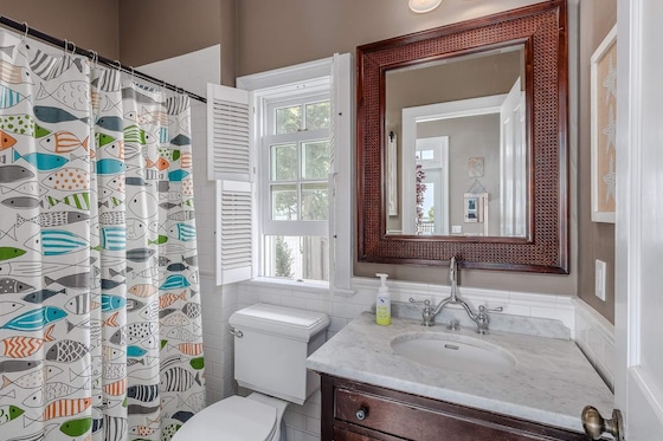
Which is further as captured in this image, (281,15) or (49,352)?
(281,15)

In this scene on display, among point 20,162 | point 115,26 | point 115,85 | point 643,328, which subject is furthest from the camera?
point 115,26

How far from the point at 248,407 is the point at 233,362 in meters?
0.44

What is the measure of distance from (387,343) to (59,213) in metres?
1.29

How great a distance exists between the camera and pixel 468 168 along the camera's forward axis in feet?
4.78

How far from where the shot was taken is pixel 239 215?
1.92 m

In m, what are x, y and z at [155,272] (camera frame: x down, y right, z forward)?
(0.24, -0.82, 1.55)

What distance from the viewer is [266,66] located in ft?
6.26

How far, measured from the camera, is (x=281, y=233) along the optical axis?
2008 mm

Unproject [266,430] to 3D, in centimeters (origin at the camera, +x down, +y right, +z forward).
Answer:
(85, -26, 134)

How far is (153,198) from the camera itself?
61.5 inches

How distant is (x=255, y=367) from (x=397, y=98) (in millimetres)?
1462

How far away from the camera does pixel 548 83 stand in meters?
1.32

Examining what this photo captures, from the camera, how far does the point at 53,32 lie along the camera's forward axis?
185cm

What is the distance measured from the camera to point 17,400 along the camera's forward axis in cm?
109

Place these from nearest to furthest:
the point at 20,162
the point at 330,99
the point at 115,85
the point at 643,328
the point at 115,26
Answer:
the point at 643,328 → the point at 20,162 → the point at 115,85 → the point at 330,99 → the point at 115,26

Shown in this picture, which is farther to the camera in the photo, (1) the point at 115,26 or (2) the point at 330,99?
(1) the point at 115,26

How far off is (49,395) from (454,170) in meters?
1.78

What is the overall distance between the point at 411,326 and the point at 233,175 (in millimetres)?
1203

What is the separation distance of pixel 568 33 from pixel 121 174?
72.2 inches

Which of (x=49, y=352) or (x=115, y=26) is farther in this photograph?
(x=115, y=26)

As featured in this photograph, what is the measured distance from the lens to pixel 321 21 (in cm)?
176

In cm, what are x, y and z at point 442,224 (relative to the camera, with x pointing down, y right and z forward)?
(2, 49, 150)
